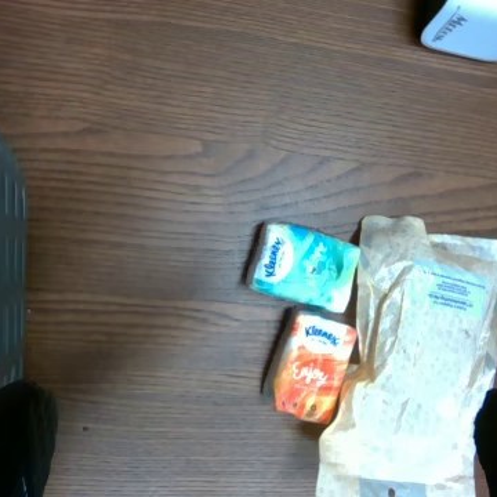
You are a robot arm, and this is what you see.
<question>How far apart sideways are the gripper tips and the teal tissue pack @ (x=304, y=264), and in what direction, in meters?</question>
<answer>Right: 0.031 meters.</answer>
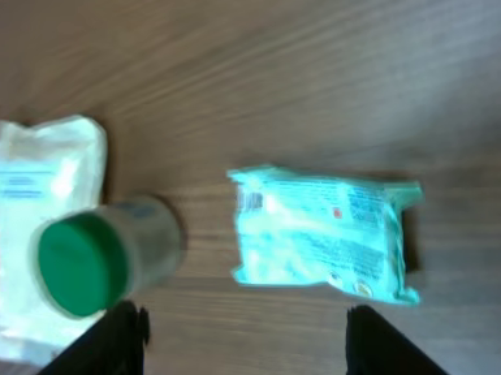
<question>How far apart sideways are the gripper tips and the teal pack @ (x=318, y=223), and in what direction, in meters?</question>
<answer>Right: 0.037 meters.</answer>
